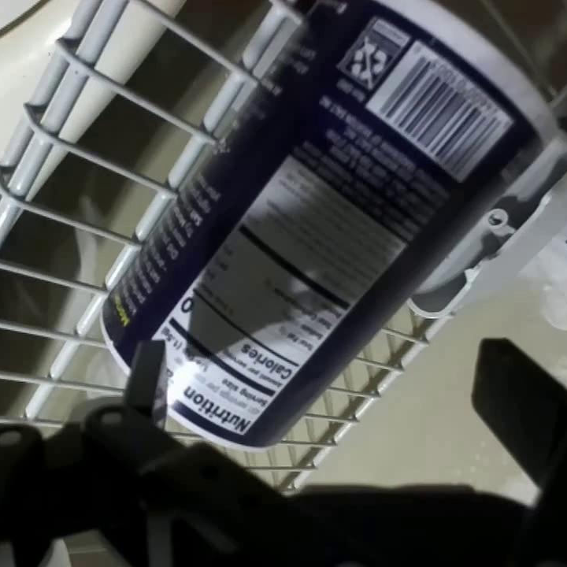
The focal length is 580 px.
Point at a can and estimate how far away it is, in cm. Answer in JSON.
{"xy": [391, 124], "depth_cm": 14.9}
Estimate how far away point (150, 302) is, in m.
0.184
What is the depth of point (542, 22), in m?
0.254
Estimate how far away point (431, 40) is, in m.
0.143
